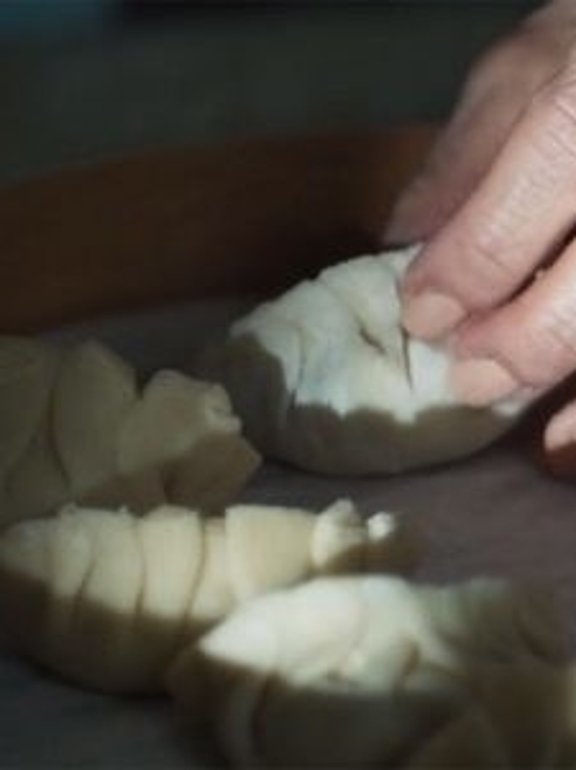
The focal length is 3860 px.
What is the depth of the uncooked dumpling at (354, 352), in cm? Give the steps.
Edge pixels: (323, 270), (464, 458)
Actual span ~ 4.3 cm
Span in the image = sqrt((464 - 323)**2 + (458 - 270)**2) = 235 px
Distance from the camera = focal length * actual span / span in the image = 3860 * 4.3 / 235 = 70.6 cm
